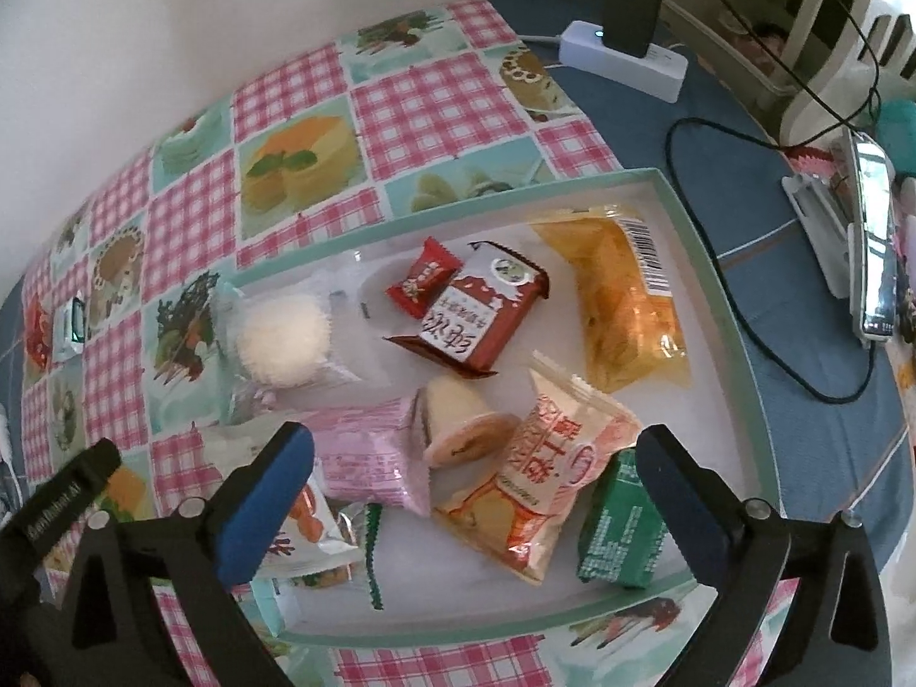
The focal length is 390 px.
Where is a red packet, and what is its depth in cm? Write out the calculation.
Pixel: (431, 272)
Endpoints: (401, 308), (446, 249)
Apparent size = sqrt((446 - 401)^2 + (308 - 249)^2) = 74 px
Physical size: about 4.2 cm
Depth = focal length * physical size / apparent size = 390 * 4.2 / 74 = 22.1 cm
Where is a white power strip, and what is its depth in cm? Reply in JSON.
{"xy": [658, 73], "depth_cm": 25.1}
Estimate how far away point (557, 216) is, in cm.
20.4
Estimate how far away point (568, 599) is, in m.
0.16
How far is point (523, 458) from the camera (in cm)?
15.0
